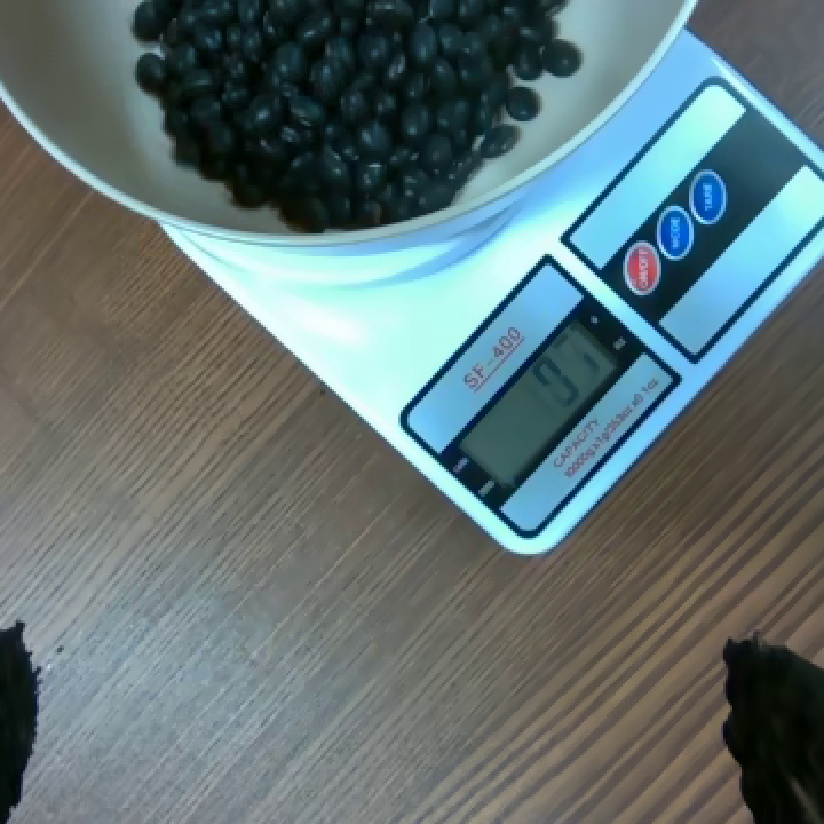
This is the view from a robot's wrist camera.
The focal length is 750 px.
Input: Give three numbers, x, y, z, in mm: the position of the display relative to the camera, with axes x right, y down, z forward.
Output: [47, -8, 223]
